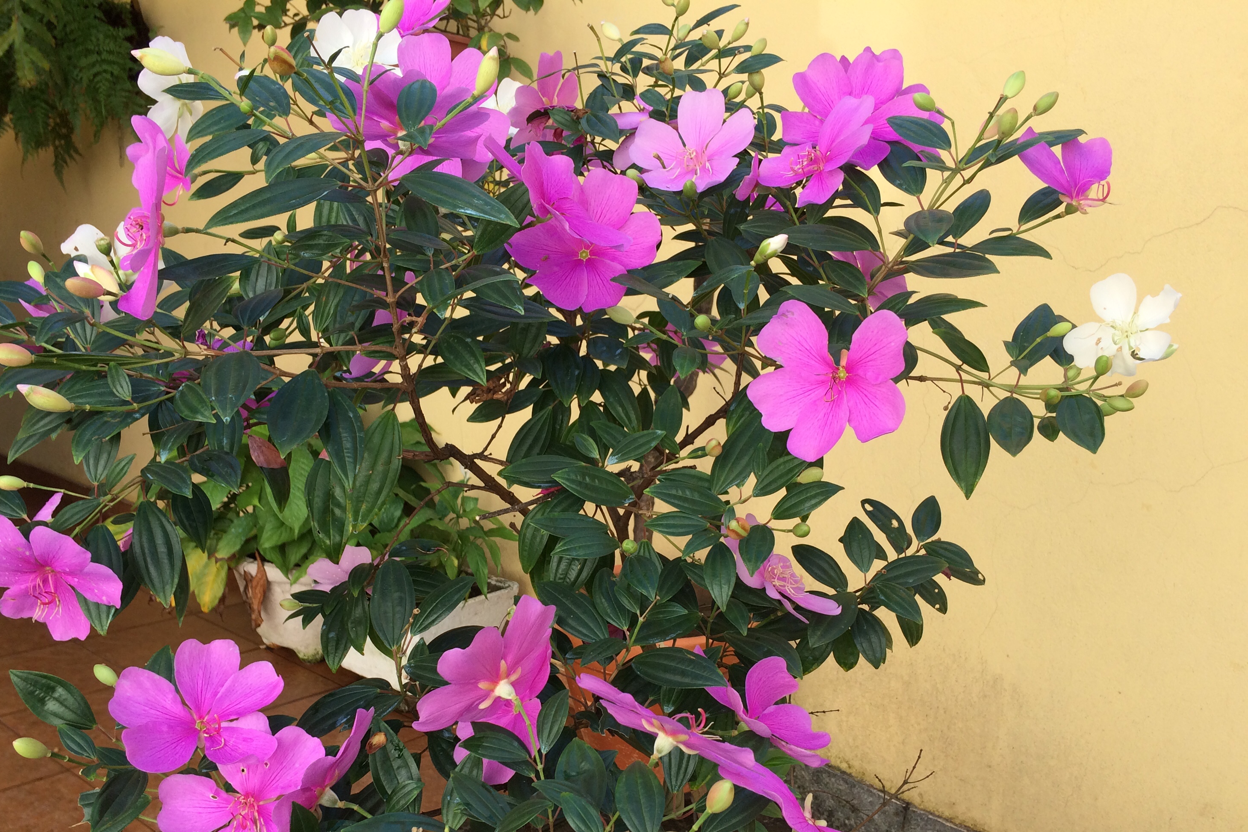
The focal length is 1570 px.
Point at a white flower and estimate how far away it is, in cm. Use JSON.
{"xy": [1124, 326], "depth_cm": 82.0}
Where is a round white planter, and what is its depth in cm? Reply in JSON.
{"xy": [368, 657], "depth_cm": 194.2}
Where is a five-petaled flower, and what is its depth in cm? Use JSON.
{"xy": [196, 708], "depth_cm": 74.7}
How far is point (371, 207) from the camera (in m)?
0.767
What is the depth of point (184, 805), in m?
0.733
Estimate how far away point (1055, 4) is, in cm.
131.8
